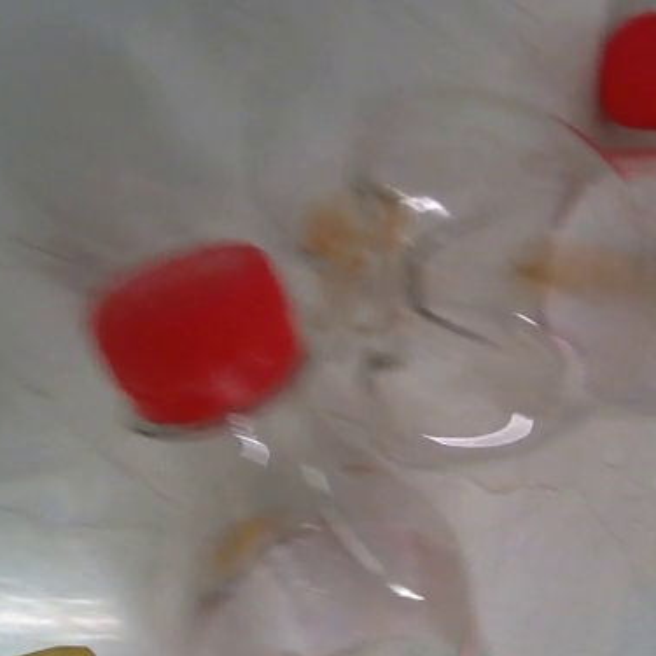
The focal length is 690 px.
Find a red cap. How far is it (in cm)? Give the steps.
Position in the image: (196, 336)
Opposite edges: (110, 368), (288, 305)
Apparent size = sqrt((288 - 110)**2 + (368 - 305)**2) = 189 px
Real size ~ 2.6 cm
Distance from the camera = focal length * real size / apparent size = 690 * 2.6 / 189 = 9.5 cm
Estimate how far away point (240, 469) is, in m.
0.158
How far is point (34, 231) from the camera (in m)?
0.115
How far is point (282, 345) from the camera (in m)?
0.099
